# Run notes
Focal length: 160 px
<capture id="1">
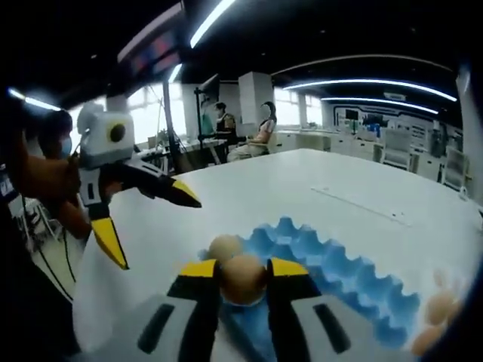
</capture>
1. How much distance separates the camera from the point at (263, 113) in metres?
3.90 m
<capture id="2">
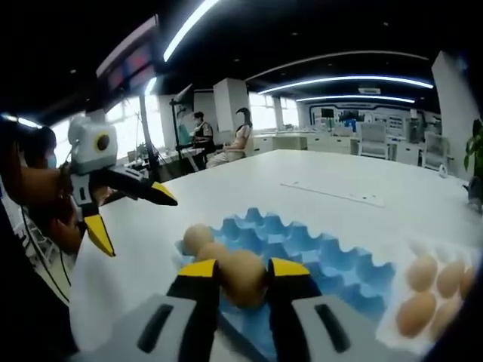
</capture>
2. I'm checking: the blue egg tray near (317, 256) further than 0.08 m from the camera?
Yes
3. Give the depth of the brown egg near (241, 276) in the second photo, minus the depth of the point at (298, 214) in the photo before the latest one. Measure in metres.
-0.19 m
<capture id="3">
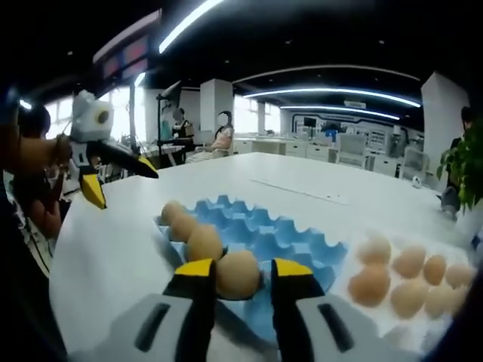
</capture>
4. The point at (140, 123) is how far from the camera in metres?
3.37 m
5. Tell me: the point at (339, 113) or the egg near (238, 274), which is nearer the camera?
The egg near (238, 274)
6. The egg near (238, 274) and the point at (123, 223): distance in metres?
0.26 m
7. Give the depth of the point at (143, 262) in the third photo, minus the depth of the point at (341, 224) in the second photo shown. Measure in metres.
-0.07 m
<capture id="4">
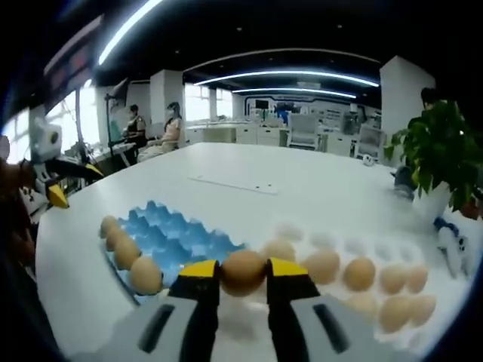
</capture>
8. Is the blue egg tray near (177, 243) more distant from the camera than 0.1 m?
Yes
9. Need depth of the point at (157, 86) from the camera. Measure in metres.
3.09 m
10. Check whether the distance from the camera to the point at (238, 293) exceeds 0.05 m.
Yes
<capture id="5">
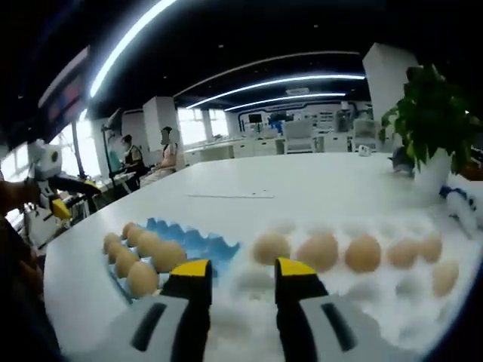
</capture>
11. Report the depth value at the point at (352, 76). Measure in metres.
2.88 m
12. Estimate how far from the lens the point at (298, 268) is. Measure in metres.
0.08 m
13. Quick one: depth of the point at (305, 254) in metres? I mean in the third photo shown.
0.14 m
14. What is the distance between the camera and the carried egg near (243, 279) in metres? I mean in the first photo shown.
0.09 m
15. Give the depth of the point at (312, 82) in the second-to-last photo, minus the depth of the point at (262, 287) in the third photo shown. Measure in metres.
4.43 m
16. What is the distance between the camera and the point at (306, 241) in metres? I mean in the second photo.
0.18 m
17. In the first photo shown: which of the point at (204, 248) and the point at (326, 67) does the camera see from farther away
The point at (326, 67)
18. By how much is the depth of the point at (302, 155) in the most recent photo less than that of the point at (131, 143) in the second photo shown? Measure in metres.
2.44 m
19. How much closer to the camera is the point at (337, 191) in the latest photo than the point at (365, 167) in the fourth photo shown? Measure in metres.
0.24 m
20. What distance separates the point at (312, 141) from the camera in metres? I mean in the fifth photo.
2.12 m
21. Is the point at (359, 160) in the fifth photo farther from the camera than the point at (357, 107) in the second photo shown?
No
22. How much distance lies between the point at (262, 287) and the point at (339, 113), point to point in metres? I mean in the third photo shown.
7.07 m
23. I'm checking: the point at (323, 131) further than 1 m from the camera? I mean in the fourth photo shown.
Yes
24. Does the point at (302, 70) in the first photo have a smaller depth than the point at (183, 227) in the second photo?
No
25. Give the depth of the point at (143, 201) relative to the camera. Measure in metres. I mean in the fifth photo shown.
0.50 m
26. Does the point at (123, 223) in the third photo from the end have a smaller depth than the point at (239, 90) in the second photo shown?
Yes
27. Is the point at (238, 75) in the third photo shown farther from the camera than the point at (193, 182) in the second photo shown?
Yes
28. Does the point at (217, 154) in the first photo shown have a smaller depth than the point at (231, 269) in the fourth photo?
No
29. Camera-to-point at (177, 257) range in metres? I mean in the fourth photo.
0.17 m
